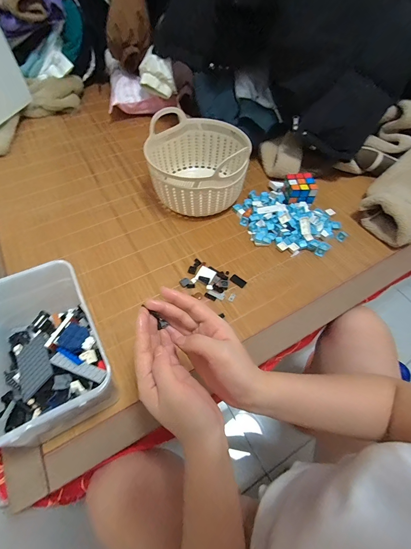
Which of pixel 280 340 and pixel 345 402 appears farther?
pixel 280 340

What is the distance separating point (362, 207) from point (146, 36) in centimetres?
75.3

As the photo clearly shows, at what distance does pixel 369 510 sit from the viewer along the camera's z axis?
0.761 ft

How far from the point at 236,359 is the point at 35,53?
1.068m

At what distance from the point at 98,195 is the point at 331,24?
30.46 inches

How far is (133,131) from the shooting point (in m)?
0.853

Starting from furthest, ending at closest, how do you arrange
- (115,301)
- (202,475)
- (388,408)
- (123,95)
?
(123,95), (115,301), (388,408), (202,475)

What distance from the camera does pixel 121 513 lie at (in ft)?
1.134

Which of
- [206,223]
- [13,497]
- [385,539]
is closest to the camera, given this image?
[385,539]

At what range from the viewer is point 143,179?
724 millimetres

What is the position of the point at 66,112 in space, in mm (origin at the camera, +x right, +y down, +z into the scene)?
(-449, -523, 882)

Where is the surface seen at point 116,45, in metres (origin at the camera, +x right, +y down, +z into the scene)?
(-0.249, -0.642, 0.765)

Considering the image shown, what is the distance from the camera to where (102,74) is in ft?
3.173

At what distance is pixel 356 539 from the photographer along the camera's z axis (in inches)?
8.70

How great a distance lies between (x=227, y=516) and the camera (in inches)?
11.14

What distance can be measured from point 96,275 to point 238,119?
0.522 meters

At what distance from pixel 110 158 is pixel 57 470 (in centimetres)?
71.1

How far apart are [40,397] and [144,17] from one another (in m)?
0.945

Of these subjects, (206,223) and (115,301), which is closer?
(115,301)

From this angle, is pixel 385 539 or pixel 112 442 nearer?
pixel 385 539

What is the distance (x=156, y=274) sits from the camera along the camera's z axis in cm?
54.9

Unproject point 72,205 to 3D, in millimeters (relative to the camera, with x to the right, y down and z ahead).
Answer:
(-321, -166, 658)

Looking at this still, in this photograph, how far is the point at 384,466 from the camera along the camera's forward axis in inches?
9.88
